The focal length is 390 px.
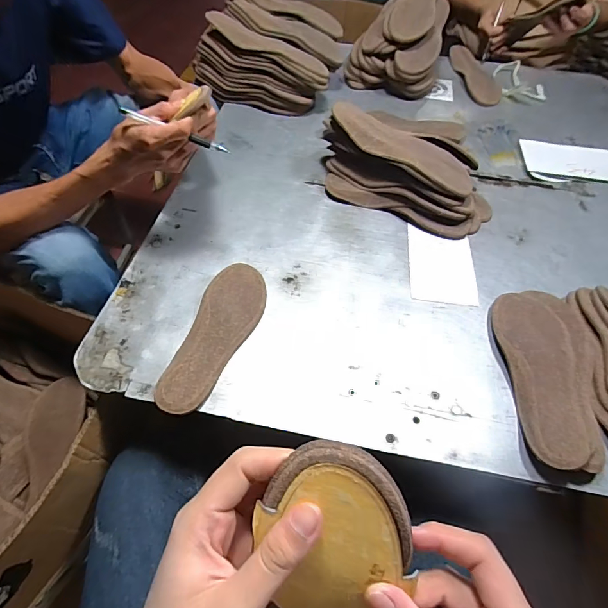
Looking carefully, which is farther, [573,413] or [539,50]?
[539,50]

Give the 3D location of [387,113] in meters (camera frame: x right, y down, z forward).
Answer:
(0.180, -0.415, 0.849)

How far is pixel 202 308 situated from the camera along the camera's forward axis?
0.539 metres

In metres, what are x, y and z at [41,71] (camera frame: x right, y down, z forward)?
(-0.449, -0.397, 0.668)

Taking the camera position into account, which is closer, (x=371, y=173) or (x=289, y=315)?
(x=289, y=315)

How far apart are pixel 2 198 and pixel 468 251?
0.697 m

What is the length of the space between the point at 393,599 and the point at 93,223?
113.3 centimetres

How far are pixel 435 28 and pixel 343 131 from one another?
1.431 ft

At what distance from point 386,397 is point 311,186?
41.5 centimetres

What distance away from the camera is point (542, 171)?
29.65 inches

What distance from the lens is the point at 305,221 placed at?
26.30 inches

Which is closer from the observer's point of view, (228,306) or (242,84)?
(228,306)

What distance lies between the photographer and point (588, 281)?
61.2 centimetres

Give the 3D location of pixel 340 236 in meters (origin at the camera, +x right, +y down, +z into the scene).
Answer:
(0.060, -0.111, 0.649)

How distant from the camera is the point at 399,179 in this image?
63.9 cm

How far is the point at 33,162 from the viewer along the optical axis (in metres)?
0.755

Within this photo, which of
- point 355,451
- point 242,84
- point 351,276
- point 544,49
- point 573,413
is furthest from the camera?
point 544,49

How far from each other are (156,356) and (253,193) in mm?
349

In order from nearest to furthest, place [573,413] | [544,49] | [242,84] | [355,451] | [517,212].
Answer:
[355,451]
[573,413]
[517,212]
[242,84]
[544,49]

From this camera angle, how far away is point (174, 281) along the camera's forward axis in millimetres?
591

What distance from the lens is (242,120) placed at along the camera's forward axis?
838 millimetres

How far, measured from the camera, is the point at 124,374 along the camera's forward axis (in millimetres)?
503

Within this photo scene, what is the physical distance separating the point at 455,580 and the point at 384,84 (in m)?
0.949
